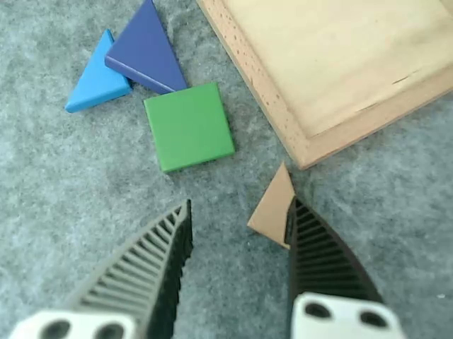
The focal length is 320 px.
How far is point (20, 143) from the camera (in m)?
0.148
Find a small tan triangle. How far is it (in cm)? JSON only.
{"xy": [272, 208], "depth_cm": 13.2}
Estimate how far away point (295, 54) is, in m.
0.149
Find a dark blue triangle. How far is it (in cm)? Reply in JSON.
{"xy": [148, 51], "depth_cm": 14.5}
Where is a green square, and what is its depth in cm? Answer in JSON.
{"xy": [187, 126], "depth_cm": 13.1}
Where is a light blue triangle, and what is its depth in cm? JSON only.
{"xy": [95, 77], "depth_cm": 14.8}
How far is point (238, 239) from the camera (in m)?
0.140
